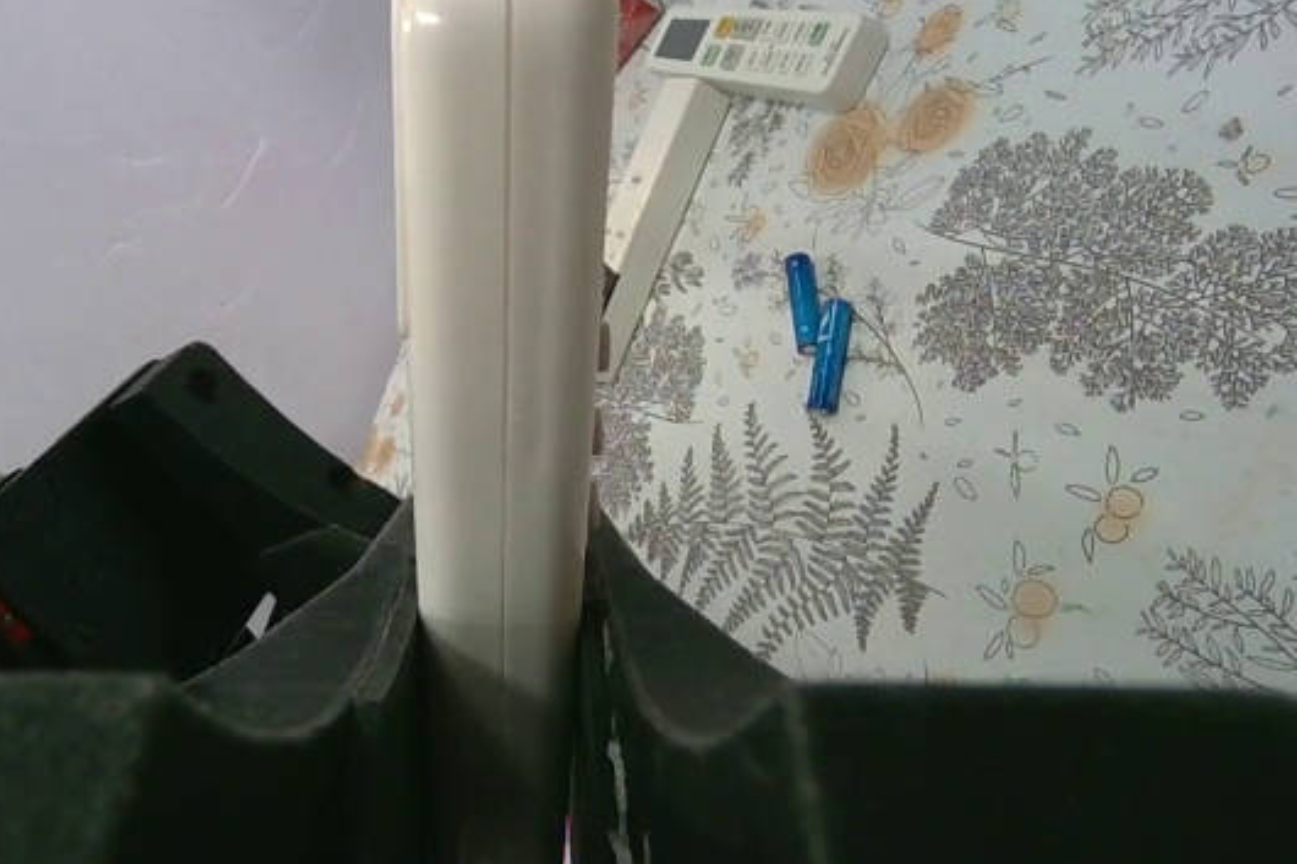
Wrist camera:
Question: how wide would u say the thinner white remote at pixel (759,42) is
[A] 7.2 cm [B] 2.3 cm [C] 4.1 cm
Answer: C

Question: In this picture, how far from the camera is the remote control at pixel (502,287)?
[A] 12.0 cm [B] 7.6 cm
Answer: B

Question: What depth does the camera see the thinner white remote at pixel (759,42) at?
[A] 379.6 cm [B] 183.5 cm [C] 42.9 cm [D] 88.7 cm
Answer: C

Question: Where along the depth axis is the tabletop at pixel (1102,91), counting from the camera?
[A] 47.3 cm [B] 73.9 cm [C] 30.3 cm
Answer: C

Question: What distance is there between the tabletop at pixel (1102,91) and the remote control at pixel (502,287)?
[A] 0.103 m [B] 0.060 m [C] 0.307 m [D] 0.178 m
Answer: C

